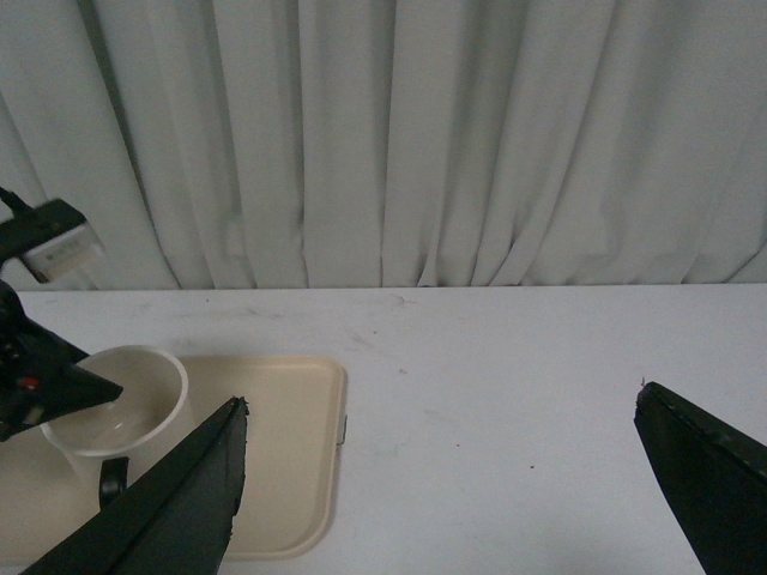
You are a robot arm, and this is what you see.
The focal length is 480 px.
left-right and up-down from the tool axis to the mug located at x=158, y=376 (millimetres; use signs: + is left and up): +195, -187
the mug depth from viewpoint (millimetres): 393
